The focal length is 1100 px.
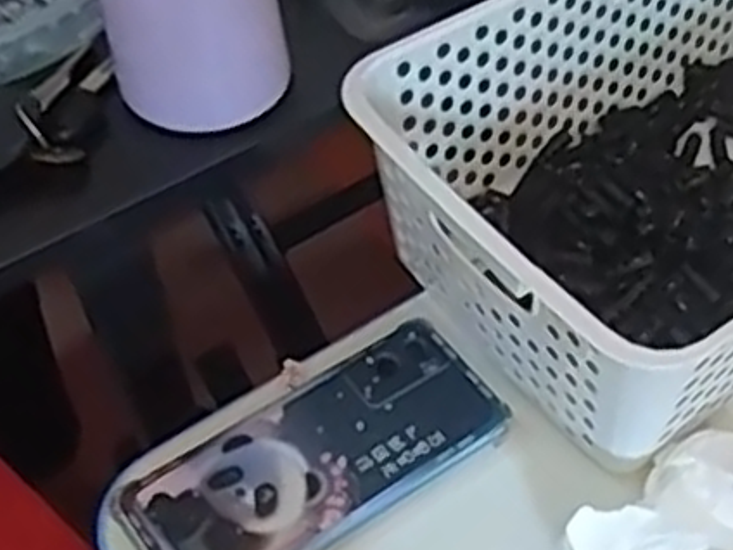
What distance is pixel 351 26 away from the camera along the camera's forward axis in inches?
21.41

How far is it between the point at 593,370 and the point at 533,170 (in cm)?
19.7

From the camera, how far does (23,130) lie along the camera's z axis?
478 mm

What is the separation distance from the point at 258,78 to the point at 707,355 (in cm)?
22.4

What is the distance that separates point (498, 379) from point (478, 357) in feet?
0.056

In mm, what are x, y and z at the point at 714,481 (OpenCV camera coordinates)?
(148, 88, 452)

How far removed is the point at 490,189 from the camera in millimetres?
597

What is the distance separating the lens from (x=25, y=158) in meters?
0.474

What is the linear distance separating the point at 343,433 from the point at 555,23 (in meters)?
0.237

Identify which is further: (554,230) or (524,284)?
(554,230)

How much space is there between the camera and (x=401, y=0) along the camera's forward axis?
53.9cm

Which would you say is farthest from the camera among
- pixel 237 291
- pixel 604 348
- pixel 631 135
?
pixel 237 291

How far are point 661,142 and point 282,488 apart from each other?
0.300 meters

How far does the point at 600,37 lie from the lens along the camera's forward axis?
1.943 ft

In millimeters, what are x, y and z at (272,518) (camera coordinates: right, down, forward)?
(-40, 104, 471)

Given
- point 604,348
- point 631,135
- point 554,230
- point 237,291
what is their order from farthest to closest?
point 237,291, point 631,135, point 554,230, point 604,348

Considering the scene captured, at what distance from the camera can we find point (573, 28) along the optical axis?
573 millimetres

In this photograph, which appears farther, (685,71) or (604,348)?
(685,71)

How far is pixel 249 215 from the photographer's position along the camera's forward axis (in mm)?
650

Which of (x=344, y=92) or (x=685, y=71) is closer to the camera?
(x=344, y=92)

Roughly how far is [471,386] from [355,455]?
0.207 ft

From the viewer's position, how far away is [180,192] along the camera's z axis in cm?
48.8

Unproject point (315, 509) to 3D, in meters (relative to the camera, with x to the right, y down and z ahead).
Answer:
(-0.022, 0.100, 0.472)
